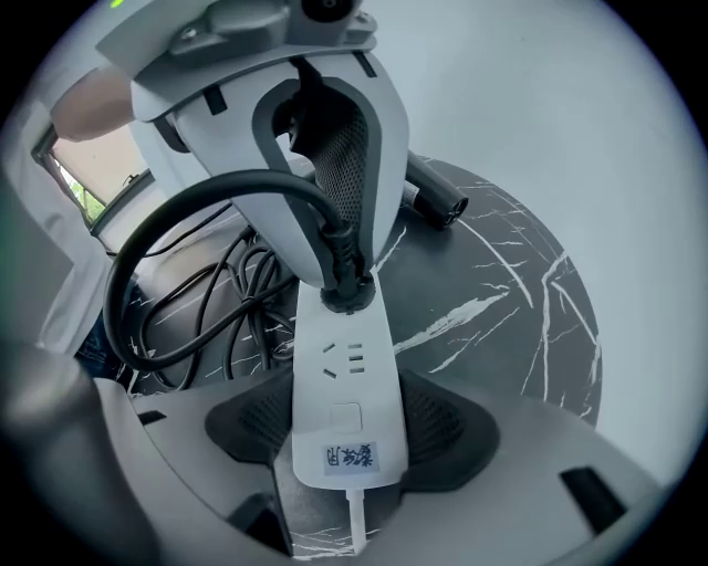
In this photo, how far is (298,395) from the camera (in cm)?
8.0

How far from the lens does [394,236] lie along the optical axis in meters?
0.20

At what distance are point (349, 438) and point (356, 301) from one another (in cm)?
7.7

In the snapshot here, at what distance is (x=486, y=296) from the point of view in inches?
5.56

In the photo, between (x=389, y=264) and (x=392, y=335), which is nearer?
(x=392, y=335)

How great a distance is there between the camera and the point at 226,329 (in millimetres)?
137

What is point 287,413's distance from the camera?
0.240ft

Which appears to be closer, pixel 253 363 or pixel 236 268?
pixel 253 363

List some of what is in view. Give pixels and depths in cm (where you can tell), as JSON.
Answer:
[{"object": "black marble worktop", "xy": [520, 297]}, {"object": "plug", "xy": [345, 291], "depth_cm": 9.8}, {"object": "white power strip", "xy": [341, 387], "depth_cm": 8.2}, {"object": "black cable", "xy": [142, 236]}, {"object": "hair dryer", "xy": [433, 197], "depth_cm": 17.5}]

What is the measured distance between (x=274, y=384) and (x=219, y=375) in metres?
0.10

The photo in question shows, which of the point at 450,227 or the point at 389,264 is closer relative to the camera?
the point at 389,264

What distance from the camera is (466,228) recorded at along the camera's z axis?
20.1cm

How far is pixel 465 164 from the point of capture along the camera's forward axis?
342 mm

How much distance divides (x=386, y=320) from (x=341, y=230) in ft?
0.24

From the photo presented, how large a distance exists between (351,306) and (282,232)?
0.06 m

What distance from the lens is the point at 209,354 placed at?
124mm

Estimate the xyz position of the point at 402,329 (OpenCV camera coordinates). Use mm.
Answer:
(40, 37, 131)

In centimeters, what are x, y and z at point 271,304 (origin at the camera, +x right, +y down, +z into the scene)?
(-7.6, 1.8, 14.8)
